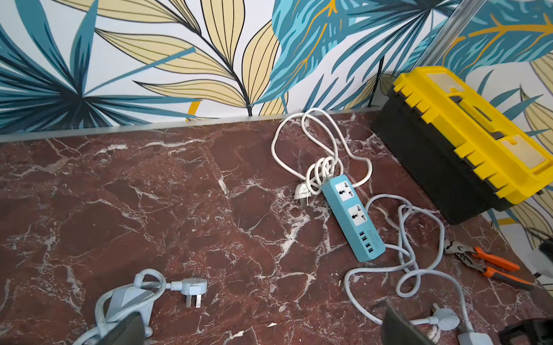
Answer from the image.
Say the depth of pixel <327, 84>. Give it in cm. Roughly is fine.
Its depth is about 69 centimeters.
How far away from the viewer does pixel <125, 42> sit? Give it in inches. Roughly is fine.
Depth: 16 inches.
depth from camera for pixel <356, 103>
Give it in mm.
It's 806 millimeters away.
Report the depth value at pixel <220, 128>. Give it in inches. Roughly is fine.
22 inches.
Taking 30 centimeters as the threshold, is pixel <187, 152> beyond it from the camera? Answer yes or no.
Yes.
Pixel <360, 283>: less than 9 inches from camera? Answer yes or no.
No.
